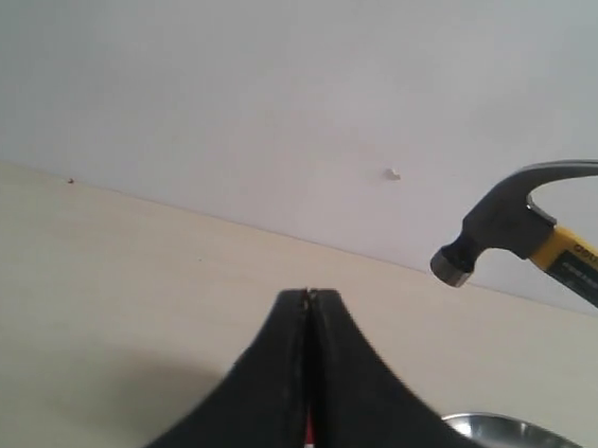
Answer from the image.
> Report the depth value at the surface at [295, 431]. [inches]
2.7
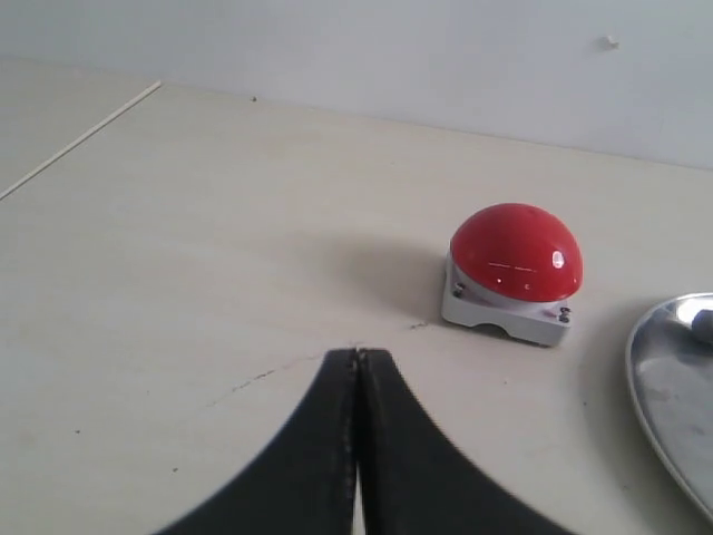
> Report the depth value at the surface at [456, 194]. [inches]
21.5
